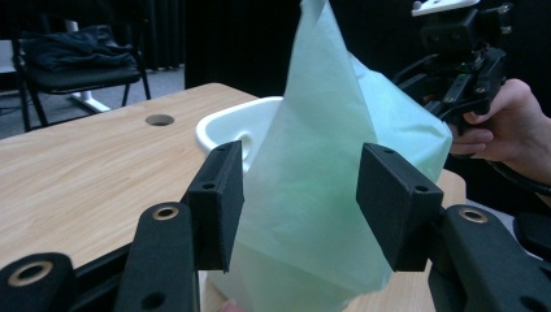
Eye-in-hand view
Does the spot at pixel (495,61) or the spot at pixel (85,282) sit farther from the camera? spot at pixel (495,61)
What's the distance from my viewpoint to the spot at pixel (456,295)? [centimeters] 6.2
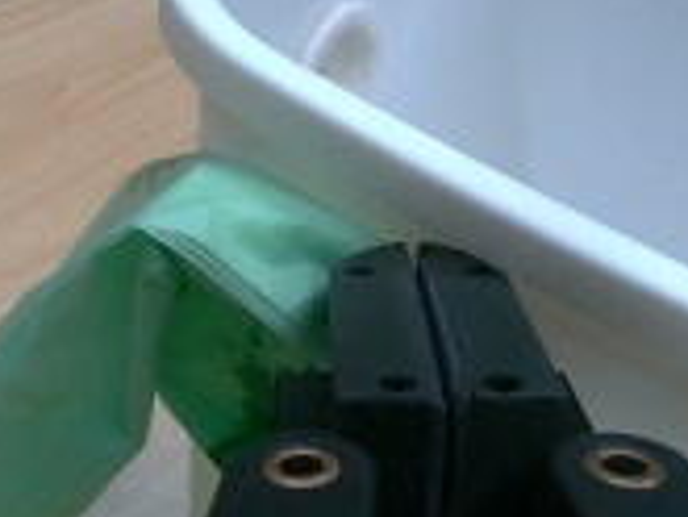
Does the spot at pixel (189,143) or the spot at pixel (302,460) sit farther from the camera? spot at pixel (189,143)
What's the distance from my viewpoint to the spot at pixel (427,118)? [centimeters] 19.8
